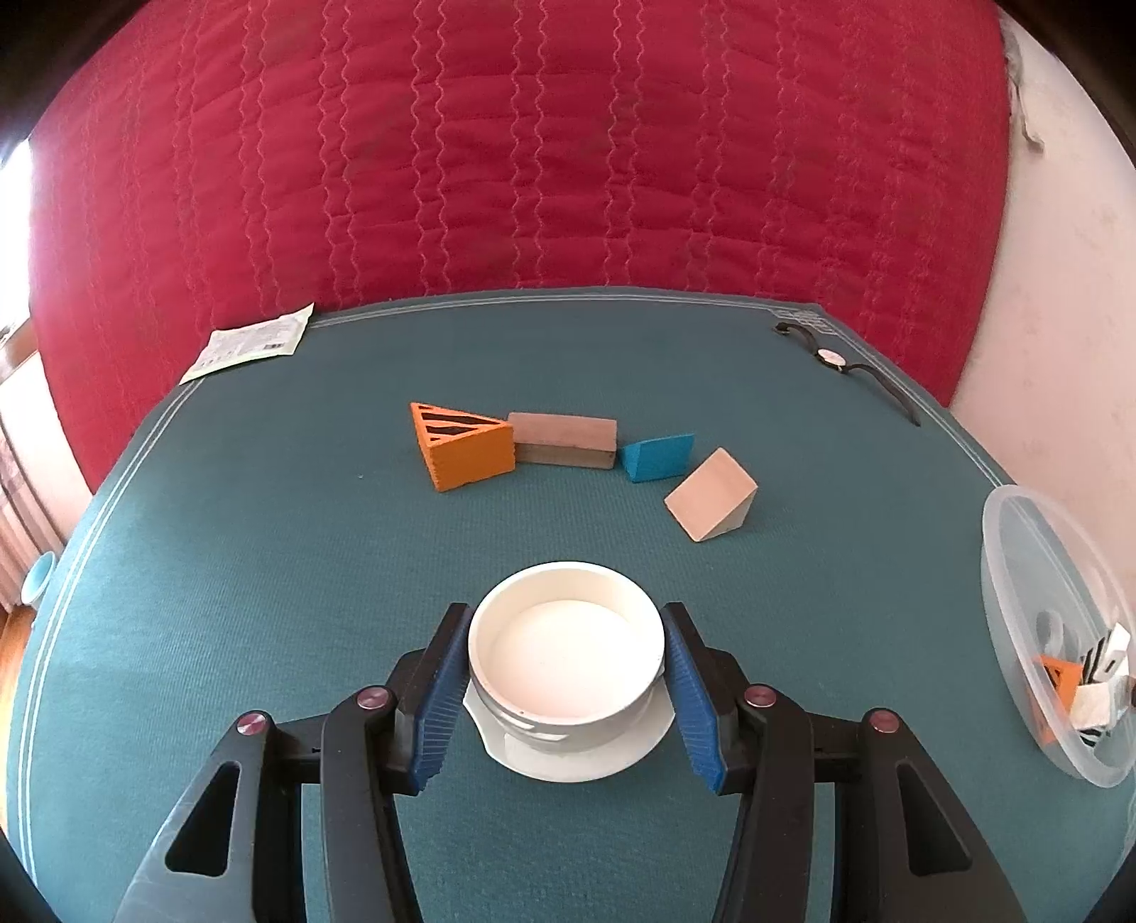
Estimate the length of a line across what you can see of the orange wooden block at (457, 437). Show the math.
True size ~ 4.2 cm
Edge pixels: (420, 449), (508, 423)
Size in pixels = sqrt((508 - 420)**2 + (449 - 423)**2) = 92 px
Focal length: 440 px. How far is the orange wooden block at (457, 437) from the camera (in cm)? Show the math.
Distance = focal length * true size / size in pixels = 440 * 4.2 / 92 = 20.1 cm
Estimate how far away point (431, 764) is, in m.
0.067
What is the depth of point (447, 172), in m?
0.330
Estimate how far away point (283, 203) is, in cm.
29.7
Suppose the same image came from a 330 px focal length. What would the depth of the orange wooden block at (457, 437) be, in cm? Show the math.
Distance = focal length * true size / size in pixels = 330 * 4.2 / 92 = 15.1 cm
